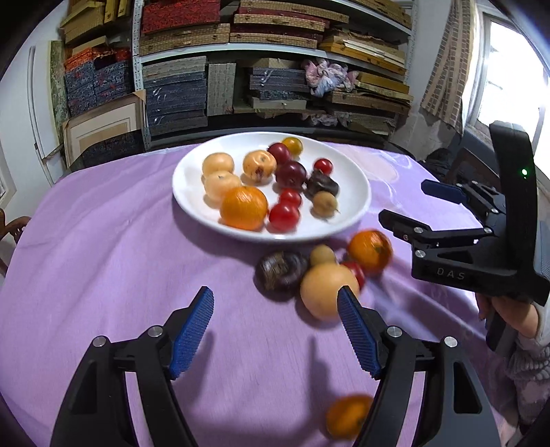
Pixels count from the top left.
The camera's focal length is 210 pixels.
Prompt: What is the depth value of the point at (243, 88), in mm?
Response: 1159 mm, roughly.

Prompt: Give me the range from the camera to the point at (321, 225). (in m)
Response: It's 0.230 m away.

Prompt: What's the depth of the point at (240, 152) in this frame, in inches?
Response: Approximately 13.1 in.

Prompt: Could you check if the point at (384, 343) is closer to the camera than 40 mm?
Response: no

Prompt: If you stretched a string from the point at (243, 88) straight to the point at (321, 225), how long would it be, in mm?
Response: About 1359 mm apart.

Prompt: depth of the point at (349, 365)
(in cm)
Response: Roughly 13.7 cm from the viewpoint.

